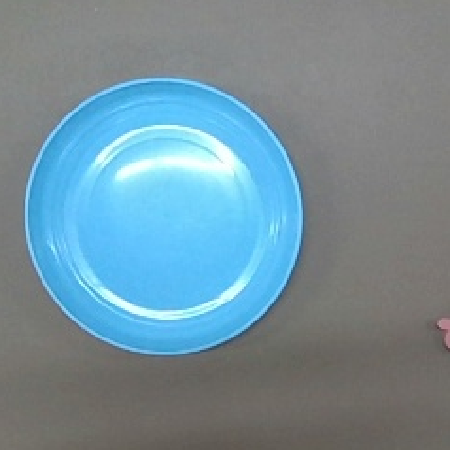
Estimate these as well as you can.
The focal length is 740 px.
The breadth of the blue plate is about eight inches.
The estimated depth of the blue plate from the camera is twenty-one inches.
